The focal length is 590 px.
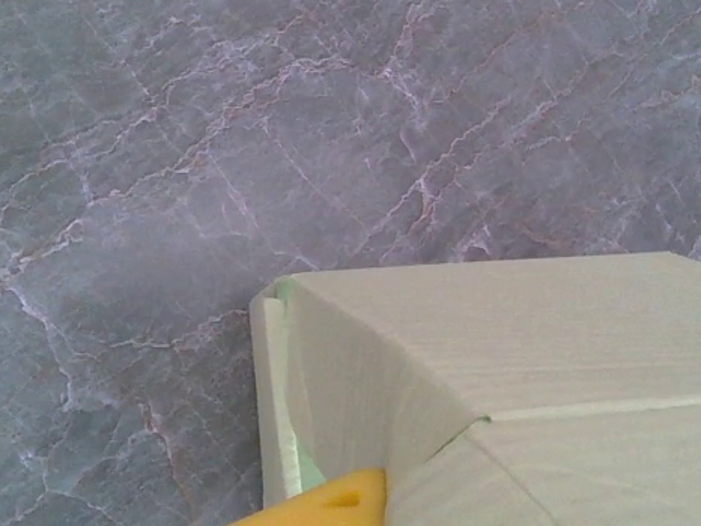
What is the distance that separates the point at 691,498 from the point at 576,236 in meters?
0.202

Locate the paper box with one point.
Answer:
[581, 402]

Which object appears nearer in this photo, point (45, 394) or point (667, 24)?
point (45, 394)

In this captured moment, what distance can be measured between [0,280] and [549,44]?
22.7 centimetres

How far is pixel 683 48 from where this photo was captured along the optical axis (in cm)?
28.3

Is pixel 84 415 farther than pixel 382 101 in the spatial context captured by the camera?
No

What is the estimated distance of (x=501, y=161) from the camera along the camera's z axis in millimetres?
239

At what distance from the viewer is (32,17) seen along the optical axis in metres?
0.183

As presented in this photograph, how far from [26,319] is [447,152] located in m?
0.155

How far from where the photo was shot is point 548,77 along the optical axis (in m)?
0.251

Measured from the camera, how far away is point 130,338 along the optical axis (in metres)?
0.184

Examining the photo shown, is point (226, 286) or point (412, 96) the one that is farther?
point (412, 96)

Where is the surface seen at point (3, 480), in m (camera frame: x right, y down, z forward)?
(-0.098, 0.061, 0.170)

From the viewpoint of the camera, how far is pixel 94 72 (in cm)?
18.8

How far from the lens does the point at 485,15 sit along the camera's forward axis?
0.796 ft

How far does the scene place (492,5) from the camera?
0.244 m

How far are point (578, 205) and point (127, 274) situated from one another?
0.595 feet

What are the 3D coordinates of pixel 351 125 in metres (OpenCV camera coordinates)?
(0.000, -0.050, 0.217)
